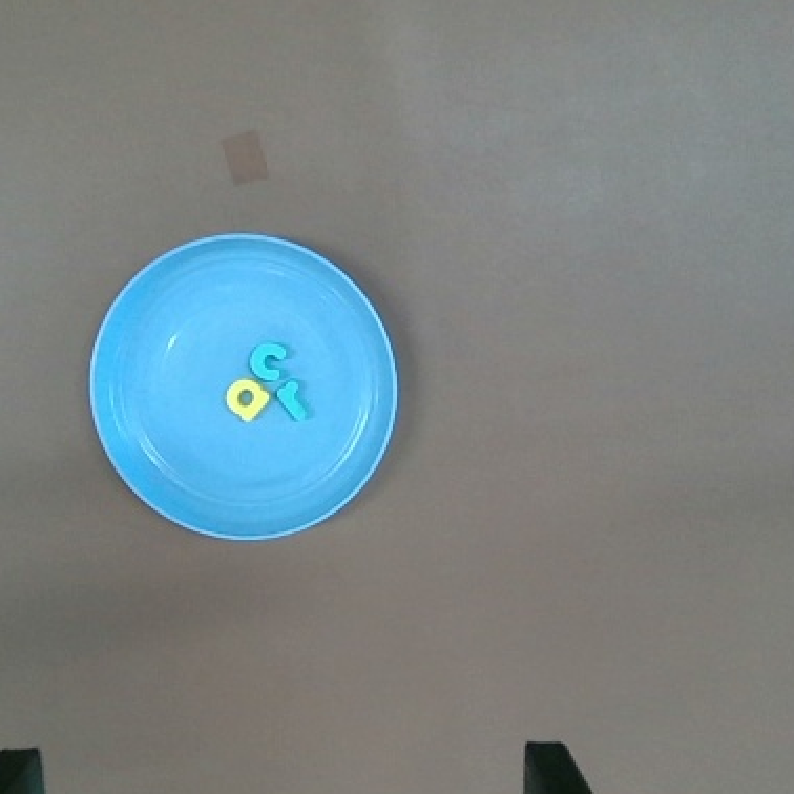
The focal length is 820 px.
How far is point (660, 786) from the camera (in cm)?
61.1
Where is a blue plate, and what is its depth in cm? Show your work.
Location: (223, 473)
Endpoints: (91, 387), (395, 387)
Size in the image = 395 - 91 = 304 px
Physical size ≈ 19.6 cm
Distance from the camera = focal length · physical size / size in the image = 820 · 19.6 / 304 = 52.9 cm
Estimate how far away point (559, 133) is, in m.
0.52
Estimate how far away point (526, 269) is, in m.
0.53
